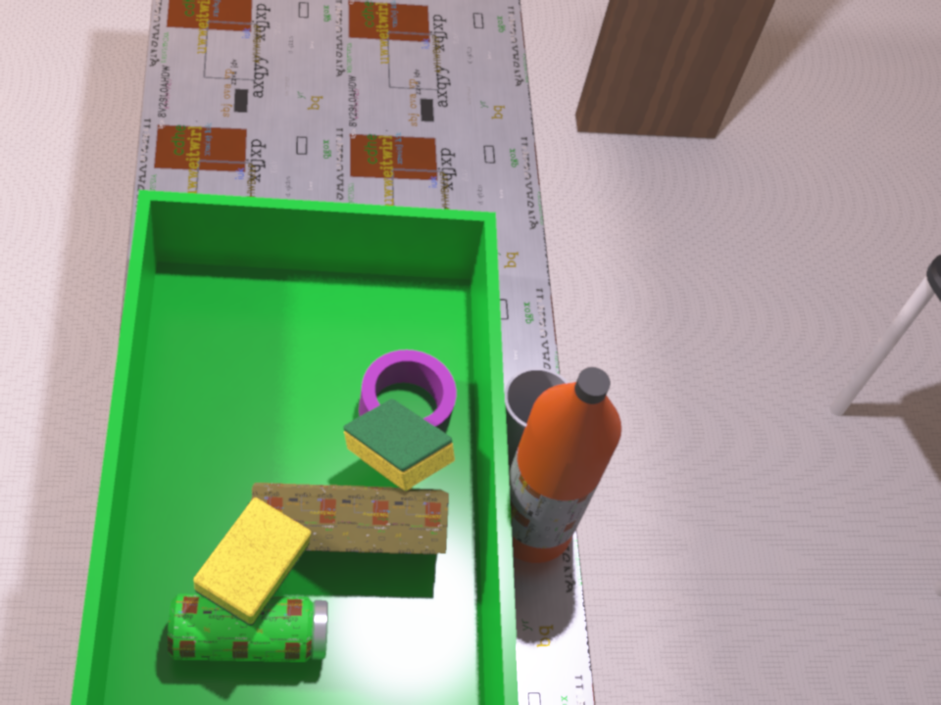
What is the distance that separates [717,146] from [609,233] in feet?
1.177

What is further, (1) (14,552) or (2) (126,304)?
(1) (14,552)

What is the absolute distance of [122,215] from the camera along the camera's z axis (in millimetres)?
2519

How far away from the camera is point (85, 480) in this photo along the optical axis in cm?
222.4

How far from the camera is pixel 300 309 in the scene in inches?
61.15

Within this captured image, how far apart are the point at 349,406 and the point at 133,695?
0.390 metres

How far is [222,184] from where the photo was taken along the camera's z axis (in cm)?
163.8

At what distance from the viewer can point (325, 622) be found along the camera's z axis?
129.4 cm

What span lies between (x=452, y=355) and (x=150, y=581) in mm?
429

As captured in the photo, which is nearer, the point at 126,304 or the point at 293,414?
the point at 126,304

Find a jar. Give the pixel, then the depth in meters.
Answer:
(237, 640), 1.278 meters

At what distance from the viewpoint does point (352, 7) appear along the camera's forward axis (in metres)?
1.830

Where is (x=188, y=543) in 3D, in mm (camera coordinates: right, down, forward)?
(-293, 200, 1382)

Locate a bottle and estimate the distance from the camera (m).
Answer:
[561,464], 1.237 m

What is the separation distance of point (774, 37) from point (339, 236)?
1.817 m

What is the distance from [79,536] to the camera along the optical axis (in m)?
2.171

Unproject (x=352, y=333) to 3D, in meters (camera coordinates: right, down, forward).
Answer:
(-0.138, -0.022, 1.546)

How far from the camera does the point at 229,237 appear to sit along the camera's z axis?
60.04 inches

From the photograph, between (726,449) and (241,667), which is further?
(726,449)
